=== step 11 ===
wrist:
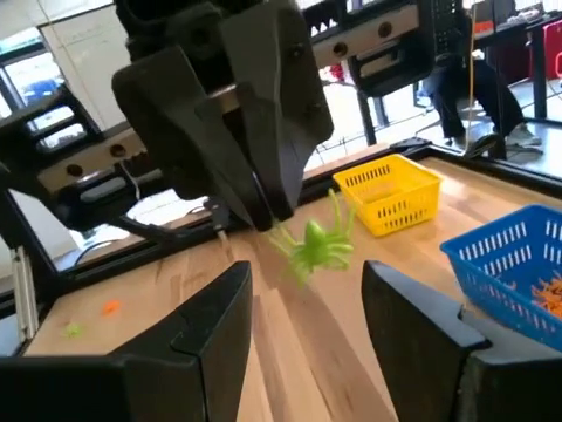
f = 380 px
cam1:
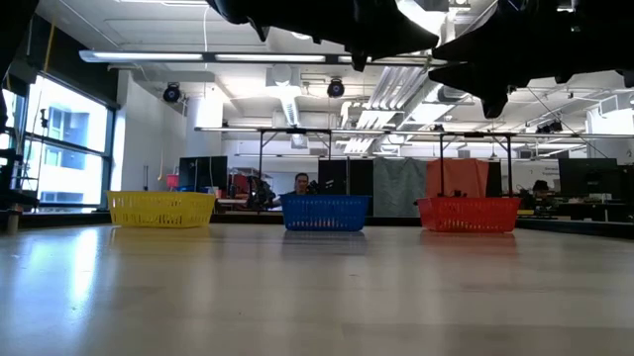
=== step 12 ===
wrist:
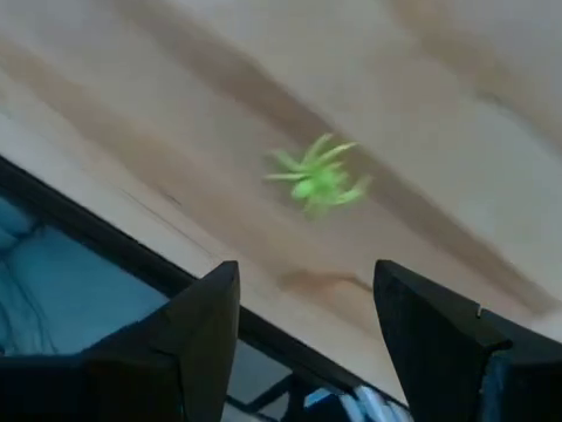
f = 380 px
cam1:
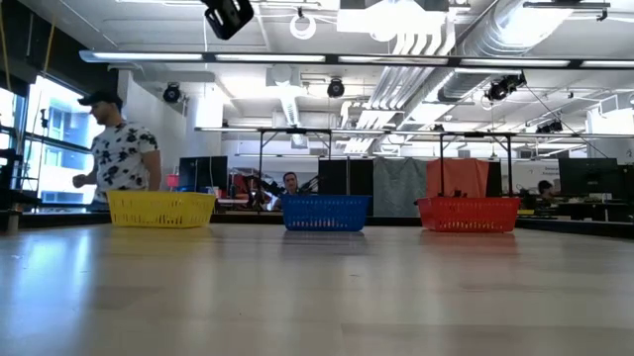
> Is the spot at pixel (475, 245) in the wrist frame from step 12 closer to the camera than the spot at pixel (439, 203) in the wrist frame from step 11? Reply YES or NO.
YES
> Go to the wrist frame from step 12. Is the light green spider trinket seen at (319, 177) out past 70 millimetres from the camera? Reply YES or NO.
YES
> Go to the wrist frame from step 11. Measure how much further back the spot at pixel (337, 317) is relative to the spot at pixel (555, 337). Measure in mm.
141
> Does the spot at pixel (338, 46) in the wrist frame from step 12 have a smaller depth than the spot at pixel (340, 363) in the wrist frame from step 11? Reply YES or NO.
YES
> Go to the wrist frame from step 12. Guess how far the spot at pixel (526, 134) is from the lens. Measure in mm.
118
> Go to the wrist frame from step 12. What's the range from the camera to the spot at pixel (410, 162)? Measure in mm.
130
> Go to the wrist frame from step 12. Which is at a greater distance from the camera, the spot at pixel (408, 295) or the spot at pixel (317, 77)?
spot at pixel (317, 77)
